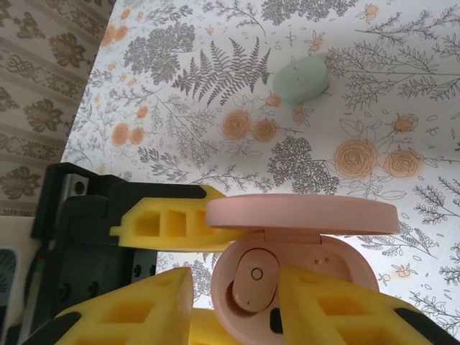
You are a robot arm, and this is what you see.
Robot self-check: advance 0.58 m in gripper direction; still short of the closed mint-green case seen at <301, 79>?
no
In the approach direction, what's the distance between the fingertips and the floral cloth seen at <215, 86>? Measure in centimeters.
32.9 cm
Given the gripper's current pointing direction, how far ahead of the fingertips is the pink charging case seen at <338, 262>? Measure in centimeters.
0.8 cm
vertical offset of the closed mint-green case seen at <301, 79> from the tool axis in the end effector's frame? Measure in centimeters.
3.6 cm up
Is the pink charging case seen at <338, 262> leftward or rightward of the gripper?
right
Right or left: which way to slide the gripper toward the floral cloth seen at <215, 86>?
left
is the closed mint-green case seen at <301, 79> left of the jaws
no
